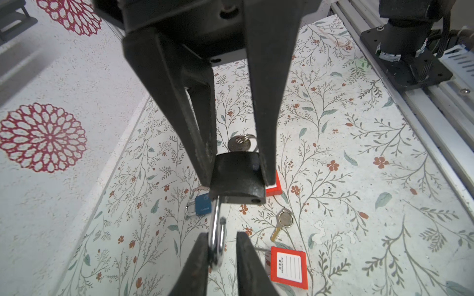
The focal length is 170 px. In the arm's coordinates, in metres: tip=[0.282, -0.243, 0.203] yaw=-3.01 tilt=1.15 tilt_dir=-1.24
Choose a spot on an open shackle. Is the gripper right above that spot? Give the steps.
Open shackle: at (216, 231)
Where the gripper would land: (276, 263)
Error right in the picture ~ 0.002 m
Error up in the picture ~ 0.003 m
Picture right, in the arm's axes = (cos(yaw), sin(yaw)) = (cos(-3.01), sin(-3.01)) = (-0.991, -0.131)
Picture up, in the arm's axes = (-sin(yaw), cos(yaw)) = (0.131, -0.991)
Move = error right * picture right + error up * picture up = 0.002 * (-0.991, -0.131) + 0.003 * (0.131, -0.991) = (-0.002, -0.003) m
Goal = tip + move = (0.282, -0.243) + (-0.002, -0.003) = (0.280, -0.246) m
Distance to move = sqrt((-0.002)**2 + (-0.003)**2) = 0.004 m
Lined up (within 0.02 m)? 0.004 < 0.02, so yes
